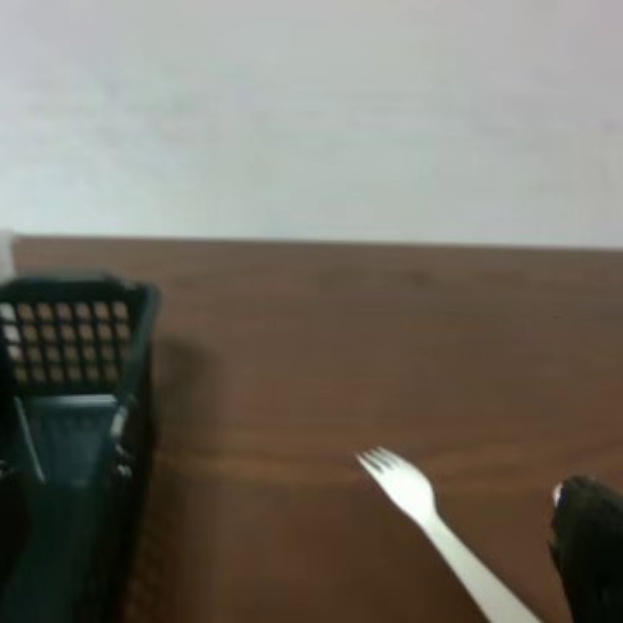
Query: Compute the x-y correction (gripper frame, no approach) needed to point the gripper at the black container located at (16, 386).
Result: left: 18.7 cm; down: 13.7 cm
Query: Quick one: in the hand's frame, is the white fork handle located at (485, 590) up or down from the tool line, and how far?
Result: down: 16.0 cm
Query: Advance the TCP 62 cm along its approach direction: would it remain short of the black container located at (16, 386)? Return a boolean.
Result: false
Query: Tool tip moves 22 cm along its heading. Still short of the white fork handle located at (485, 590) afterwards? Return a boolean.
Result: false
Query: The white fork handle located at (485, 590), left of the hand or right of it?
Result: right
